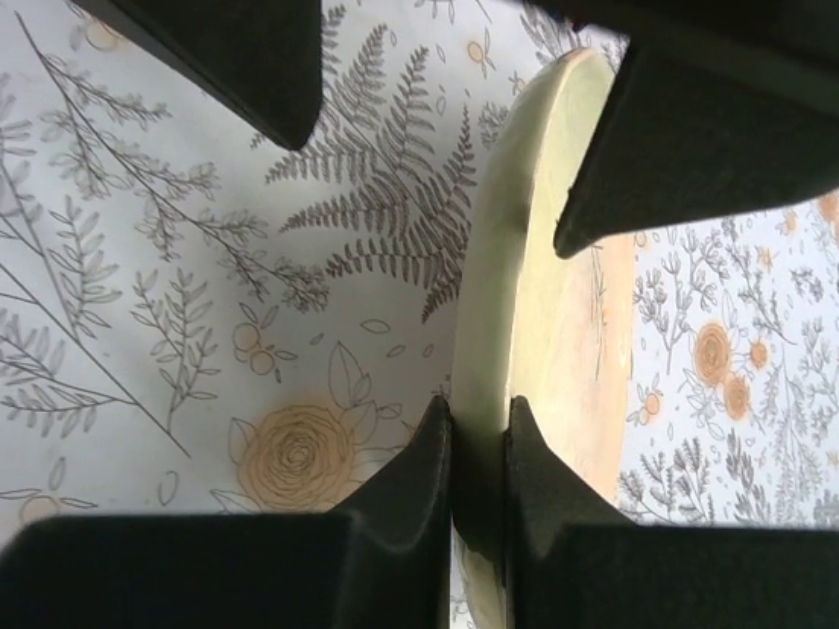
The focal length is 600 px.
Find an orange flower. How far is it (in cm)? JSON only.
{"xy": [297, 456], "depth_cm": 21.7}
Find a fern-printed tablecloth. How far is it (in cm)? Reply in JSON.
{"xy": [184, 266], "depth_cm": 19.4}
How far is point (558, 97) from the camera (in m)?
0.15
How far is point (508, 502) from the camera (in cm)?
8.3
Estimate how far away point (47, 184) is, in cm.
17.3
